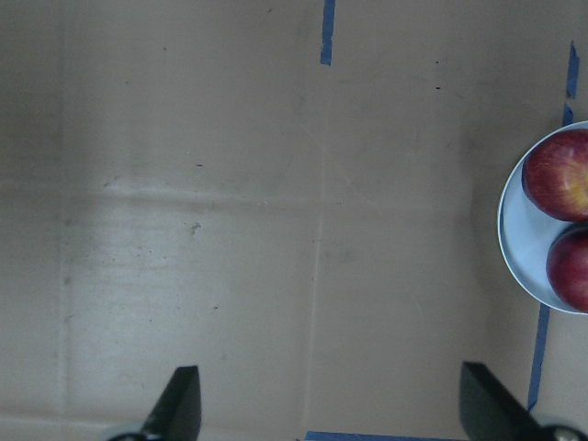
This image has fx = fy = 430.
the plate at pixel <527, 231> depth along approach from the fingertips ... 247 mm
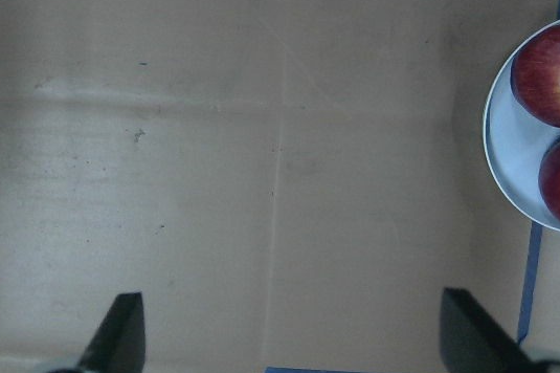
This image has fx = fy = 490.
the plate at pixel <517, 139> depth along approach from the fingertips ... 247 mm
